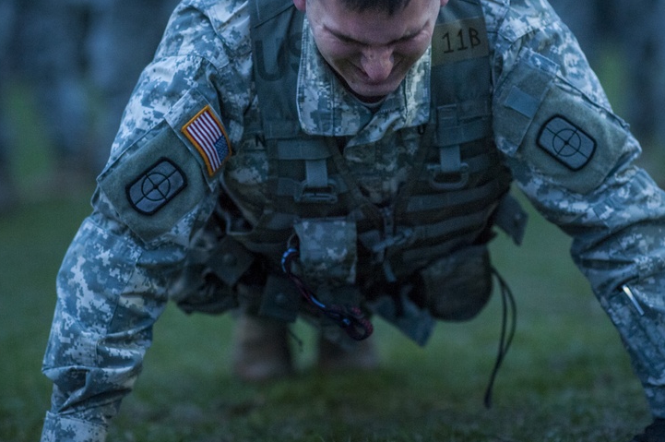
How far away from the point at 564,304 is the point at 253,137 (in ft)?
10.2

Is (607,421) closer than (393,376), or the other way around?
(607,421)

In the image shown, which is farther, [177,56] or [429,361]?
[429,361]

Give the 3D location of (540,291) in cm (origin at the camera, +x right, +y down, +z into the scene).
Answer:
(118, 40, 545)

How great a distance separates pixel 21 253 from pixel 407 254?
4606 mm

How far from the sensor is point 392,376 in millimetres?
3904

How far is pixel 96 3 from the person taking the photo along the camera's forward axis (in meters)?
9.83

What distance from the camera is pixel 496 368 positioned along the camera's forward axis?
2879 millimetres

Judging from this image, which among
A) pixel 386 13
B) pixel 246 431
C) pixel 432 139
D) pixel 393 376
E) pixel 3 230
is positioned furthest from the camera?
pixel 3 230

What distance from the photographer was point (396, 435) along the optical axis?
2850 millimetres

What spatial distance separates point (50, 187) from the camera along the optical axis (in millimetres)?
9276

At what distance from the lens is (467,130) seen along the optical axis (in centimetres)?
247

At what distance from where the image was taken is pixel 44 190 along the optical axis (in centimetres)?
926

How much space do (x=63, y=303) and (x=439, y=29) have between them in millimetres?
1130

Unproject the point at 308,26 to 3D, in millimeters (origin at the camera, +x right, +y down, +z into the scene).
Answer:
(-60, -487, 2412)

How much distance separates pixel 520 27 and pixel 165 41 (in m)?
0.89

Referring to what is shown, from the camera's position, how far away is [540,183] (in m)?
2.39

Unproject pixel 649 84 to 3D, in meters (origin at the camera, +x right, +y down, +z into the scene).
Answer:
(2.80, -1.20, 8.43)

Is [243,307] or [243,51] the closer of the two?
[243,51]

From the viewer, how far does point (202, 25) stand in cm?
241

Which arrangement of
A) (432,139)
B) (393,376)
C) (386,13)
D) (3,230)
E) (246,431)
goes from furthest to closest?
(3,230)
(393,376)
(246,431)
(432,139)
(386,13)

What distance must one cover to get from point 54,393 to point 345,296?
875 mm

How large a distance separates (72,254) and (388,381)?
1842 mm
